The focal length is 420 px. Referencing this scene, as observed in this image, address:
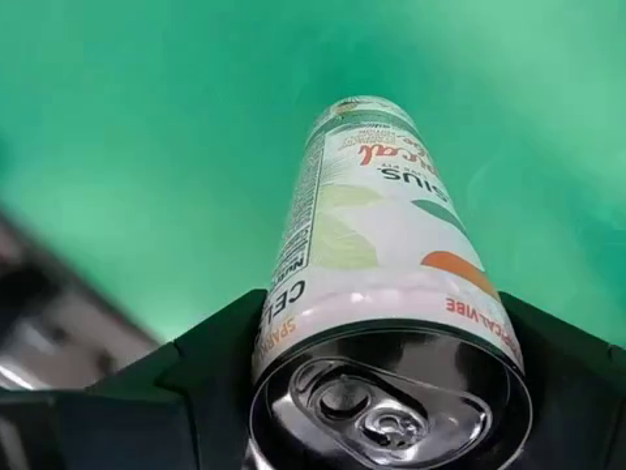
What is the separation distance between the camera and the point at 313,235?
0.314 ft

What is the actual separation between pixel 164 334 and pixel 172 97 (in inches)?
7.27

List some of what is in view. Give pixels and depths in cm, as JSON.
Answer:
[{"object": "canned beverage", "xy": [367, 248], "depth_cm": 8.4}]

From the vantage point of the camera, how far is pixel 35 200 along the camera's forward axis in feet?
1.002

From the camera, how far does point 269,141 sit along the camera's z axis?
263mm

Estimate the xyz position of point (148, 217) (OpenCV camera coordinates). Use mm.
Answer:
(-114, -12, 298)

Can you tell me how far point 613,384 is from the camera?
2.34 inches

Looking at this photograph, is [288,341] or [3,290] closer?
[288,341]

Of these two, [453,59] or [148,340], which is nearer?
[453,59]

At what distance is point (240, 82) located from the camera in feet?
0.824

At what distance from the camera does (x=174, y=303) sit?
0.327 meters

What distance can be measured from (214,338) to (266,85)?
20.3 cm

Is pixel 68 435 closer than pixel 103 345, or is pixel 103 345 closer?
pixel 68 435

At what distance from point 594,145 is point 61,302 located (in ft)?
1.279

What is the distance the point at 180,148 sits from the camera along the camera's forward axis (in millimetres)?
274

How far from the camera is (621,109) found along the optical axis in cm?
22.4

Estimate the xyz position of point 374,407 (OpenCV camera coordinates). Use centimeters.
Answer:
(1.1, 3.1, 7.6)

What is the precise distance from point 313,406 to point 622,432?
0.049 meters
